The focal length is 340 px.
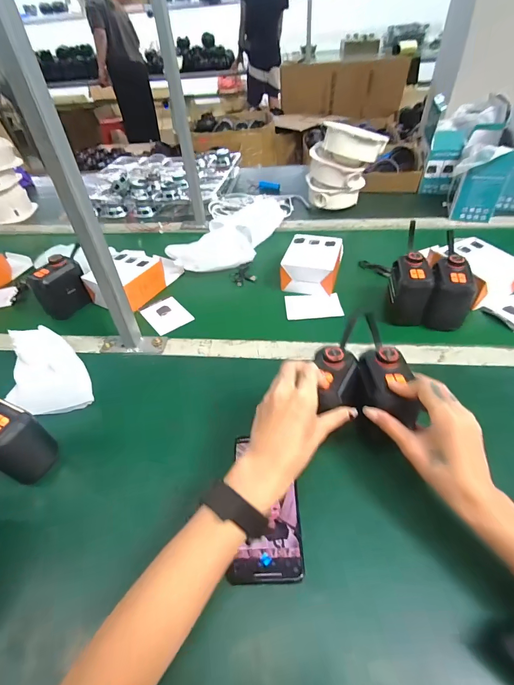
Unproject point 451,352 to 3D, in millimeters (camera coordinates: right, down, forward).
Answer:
(296, 16, 512)

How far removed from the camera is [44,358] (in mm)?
533

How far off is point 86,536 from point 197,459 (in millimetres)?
142

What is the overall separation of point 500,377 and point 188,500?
1.510 ft

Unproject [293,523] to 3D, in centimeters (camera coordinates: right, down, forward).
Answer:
(3.8, 18.7, 34.7)

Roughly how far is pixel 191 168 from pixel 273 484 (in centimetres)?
72.4

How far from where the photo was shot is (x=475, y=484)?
288 mm

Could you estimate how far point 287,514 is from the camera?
354mm

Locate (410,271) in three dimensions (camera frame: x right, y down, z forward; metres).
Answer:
(0.242, -0.112, 0.530)

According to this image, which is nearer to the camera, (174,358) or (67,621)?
(67,621)

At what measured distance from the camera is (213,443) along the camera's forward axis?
1.445 ft

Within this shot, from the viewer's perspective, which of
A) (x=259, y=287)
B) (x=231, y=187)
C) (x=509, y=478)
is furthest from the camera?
(x=231, y=187)

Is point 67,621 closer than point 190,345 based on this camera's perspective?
Yes

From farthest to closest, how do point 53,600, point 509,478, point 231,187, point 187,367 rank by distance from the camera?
point 231,187
point 187,367
point 509,478
point 53,600

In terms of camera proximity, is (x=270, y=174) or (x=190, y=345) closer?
(x=190, y=345)

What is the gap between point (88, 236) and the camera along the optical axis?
1.388 feet

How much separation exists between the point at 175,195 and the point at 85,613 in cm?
90.2

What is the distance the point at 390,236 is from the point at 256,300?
477mm

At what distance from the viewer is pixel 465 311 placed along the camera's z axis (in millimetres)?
526

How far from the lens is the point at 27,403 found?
0.448 meters

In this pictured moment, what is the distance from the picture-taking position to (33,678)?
0.945 feet

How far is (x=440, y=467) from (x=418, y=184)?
0.867 meters

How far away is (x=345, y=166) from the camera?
0.783 m
